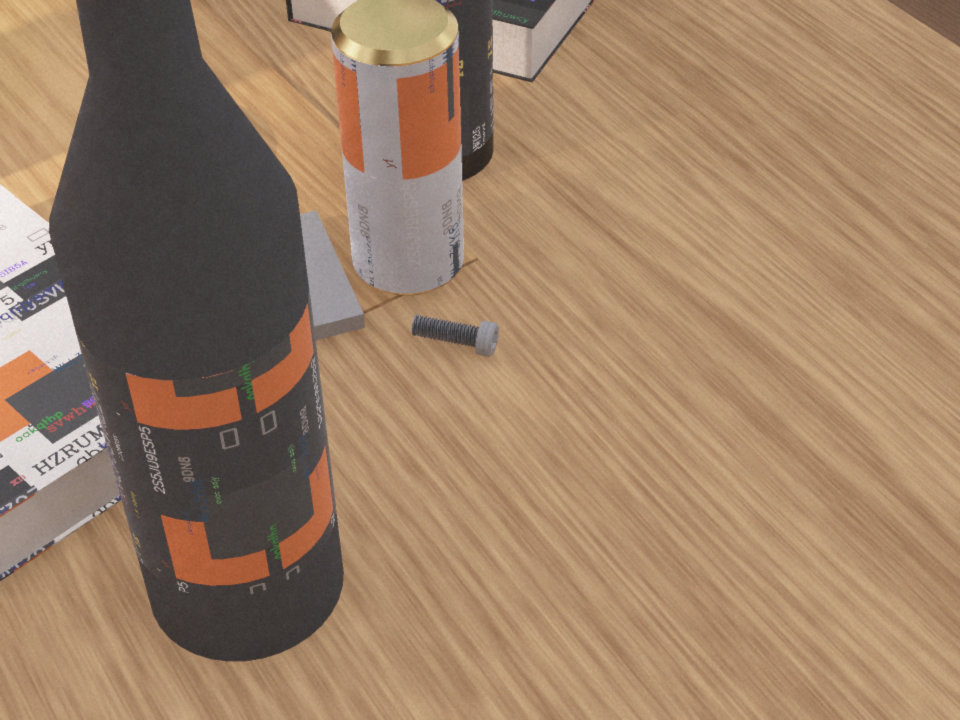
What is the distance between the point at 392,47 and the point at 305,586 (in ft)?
0.72

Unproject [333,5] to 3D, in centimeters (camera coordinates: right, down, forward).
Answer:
(-8.3, -20.1, 86.8)

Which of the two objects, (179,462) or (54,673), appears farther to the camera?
(54,673)

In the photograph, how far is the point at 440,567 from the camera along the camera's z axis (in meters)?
0.60

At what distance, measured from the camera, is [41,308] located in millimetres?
663

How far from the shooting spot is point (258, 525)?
20.62 inches

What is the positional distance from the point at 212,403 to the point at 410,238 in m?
0.23

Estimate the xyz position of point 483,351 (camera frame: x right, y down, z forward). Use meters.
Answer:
(0.002, -0.004, 0.680)

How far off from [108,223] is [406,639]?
0.713ft

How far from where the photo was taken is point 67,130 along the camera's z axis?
31.93 inches

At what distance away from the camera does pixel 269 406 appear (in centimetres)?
49.1

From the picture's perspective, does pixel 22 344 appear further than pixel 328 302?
No

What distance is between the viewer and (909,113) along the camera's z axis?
81.6 cm

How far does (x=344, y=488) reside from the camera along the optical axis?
63.4cm

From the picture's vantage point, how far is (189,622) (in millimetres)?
562

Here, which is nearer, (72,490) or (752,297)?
(72,490)

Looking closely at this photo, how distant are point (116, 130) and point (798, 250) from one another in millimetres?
401
